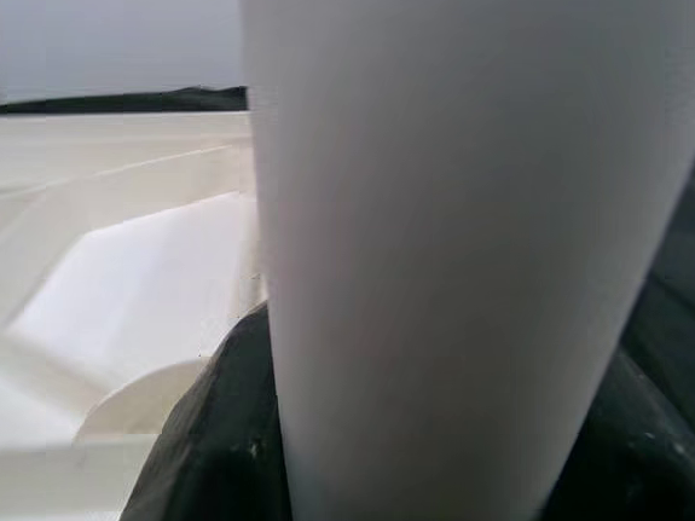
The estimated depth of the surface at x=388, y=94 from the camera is 4.6 centimetres.
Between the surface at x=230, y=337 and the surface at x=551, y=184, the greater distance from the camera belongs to the surface at x=230, y=337.
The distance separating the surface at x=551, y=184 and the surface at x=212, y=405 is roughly 4.6 centimetres.
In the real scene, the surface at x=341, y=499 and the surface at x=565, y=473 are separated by 2.7 centimetres, point to point.
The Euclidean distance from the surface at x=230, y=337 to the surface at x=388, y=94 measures 4.1 centimetres.
